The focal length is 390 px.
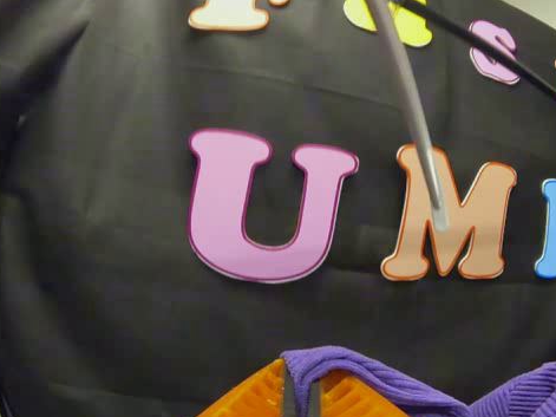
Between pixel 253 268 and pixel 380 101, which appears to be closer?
pixel 253 268

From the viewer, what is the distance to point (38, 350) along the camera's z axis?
0.50m

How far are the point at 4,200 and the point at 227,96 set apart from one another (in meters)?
0.45

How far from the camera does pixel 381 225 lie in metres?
0.66

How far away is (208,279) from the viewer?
1.949 ft

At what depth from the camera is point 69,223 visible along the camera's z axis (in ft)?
1.79

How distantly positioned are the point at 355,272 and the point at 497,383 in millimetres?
474

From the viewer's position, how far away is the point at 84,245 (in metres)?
0.55

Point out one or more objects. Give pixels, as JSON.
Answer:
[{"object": "purple garment", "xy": [550, 396]}]

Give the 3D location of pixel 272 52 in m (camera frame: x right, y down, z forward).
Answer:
(-0.015, -0.335, 0.660)

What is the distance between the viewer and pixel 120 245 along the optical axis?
56.6 cm

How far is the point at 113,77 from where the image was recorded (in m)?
0.59

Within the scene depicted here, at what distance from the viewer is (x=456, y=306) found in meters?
0.67

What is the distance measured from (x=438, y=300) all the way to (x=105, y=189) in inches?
25.38

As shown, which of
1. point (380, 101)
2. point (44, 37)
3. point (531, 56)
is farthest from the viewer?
point (531, 56)

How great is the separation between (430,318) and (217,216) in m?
0.46

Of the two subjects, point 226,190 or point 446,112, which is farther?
point 446,112

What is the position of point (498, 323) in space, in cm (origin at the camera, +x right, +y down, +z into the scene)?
(46.5, 28.9, 67.4)
